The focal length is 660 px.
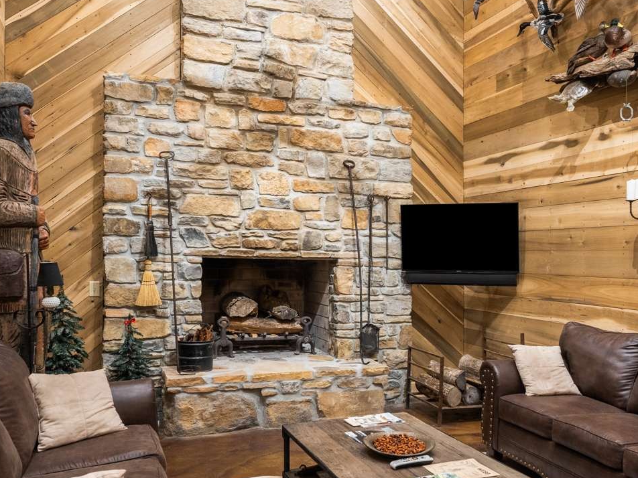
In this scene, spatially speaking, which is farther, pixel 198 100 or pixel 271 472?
pixel 198 100

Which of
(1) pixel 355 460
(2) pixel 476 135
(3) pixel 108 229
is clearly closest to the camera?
(1) pixel 355 460

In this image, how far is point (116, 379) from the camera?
4920 mm

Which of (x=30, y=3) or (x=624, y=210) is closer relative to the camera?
(x=624, y=210)

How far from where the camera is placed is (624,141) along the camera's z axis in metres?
4.30

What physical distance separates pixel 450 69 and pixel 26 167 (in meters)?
4.04

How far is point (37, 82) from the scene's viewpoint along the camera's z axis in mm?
5152

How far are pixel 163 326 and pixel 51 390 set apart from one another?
1.78 metres

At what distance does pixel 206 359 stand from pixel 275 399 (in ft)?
1.94

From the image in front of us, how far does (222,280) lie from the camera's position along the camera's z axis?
5.86 meters

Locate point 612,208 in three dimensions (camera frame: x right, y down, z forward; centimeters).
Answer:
(199, -20, 438)

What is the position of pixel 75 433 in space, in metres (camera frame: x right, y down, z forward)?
(-1.14, 0.92, 3.16)

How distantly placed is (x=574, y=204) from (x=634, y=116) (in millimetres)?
765

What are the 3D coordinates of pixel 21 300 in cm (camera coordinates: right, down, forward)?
(-152, 33, 353)

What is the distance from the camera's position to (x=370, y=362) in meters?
5.23

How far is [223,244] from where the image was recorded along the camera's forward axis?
17.3 ft

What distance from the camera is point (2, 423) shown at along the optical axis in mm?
2637

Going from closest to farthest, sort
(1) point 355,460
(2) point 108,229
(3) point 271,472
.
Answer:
(1) point 355,460 < (3) point 271,472 < (2) point 108,229

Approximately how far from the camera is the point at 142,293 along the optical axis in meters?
4.95

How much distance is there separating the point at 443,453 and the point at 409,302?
2.85m

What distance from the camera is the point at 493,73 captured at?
19.0 feet

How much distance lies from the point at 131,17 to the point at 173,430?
316cm

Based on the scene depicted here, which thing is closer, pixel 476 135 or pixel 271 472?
pixel 271 472
